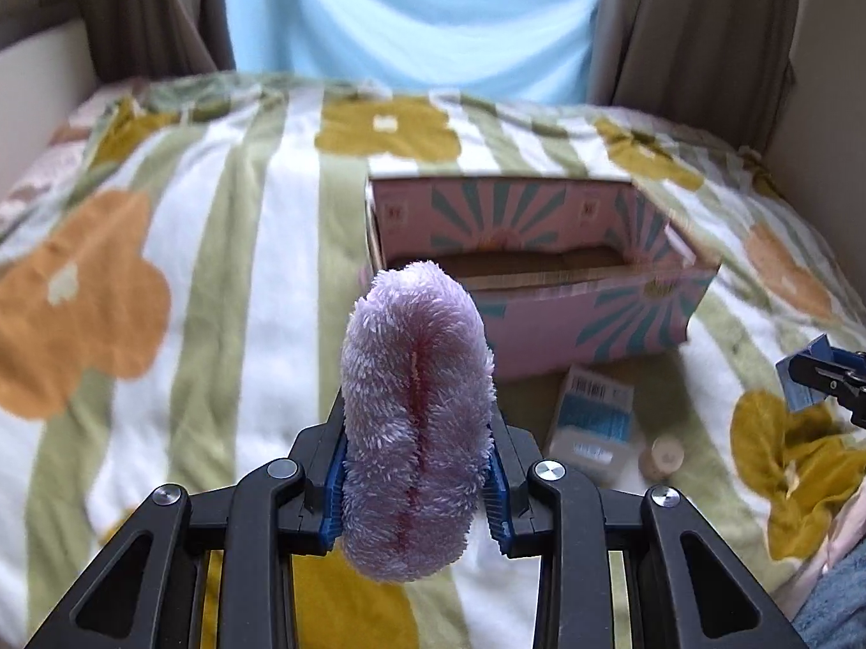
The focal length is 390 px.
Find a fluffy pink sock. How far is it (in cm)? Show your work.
Position in the image: (417, 363)
Edges: (345, 422), (489, 421)
Apparent size = sqrt((489 - 345)^2 + (422 - 421)^2) = 144 px
Real size ≈ 3.1 cm
Depth = focal length * real size / apparent size = 390 * 3.1 / 144 = 8.4 cm
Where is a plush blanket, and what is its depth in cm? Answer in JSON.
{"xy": [152, 325], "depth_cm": 31.5}
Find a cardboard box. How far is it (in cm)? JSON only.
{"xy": [605, 297], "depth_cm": 28.0}
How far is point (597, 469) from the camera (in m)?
0.263
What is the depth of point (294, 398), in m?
0.297
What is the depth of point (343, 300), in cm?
37.6
